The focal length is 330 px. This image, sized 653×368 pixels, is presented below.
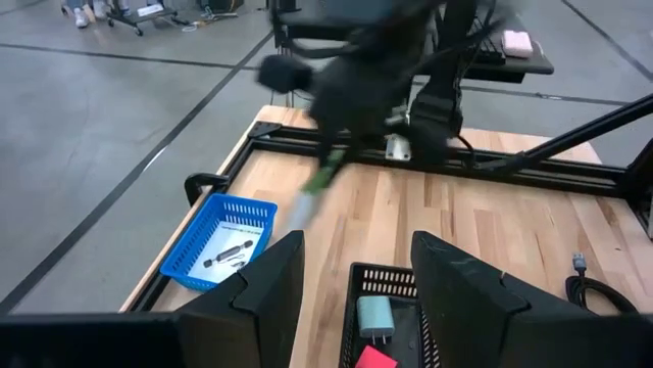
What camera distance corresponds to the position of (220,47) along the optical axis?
11.219ft

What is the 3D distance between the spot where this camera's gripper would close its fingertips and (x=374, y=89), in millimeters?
156

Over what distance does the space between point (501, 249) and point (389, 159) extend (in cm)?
26.0

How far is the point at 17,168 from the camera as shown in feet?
6.656

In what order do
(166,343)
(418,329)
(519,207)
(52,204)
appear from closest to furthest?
1. (166,343)
2. (418,329)
3. (519,207)
4. (52,204)

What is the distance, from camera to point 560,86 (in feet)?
8.738

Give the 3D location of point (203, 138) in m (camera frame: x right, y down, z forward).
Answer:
(-0.854, -0.329, 2.239)

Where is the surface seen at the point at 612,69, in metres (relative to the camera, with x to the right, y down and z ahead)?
(2.519, -1.047, 2.903)

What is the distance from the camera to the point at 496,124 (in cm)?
230.6

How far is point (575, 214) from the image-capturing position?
1.902ft

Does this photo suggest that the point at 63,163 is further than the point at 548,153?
Yes

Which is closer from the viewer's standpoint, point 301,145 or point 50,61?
point 301,145

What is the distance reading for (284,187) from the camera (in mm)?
630

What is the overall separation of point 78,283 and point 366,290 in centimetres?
155.5

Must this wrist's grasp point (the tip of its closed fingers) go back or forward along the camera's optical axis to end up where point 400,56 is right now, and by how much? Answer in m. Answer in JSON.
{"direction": "forward", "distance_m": 0.167}

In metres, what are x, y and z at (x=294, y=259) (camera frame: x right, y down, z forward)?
(-0.009, 0.018, 0.085)

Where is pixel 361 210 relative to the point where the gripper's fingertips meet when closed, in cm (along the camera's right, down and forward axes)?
(4.8, 2.2, 48.0)

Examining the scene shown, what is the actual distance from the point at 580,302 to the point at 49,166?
2.640 meters

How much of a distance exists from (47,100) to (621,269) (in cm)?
353.4

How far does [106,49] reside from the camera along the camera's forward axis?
11.127 feet

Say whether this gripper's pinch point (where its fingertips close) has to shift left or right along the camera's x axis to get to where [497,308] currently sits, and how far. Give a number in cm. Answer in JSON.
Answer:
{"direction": "right", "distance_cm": 2.1}

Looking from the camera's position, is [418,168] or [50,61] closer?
[418,168]

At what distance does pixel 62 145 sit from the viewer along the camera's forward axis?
2195 millimetres

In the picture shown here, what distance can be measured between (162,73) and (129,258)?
207.6 centimetres

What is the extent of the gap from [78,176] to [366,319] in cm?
221.7

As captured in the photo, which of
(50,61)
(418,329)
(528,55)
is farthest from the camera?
(50,61)

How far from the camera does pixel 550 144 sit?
0.580 meters
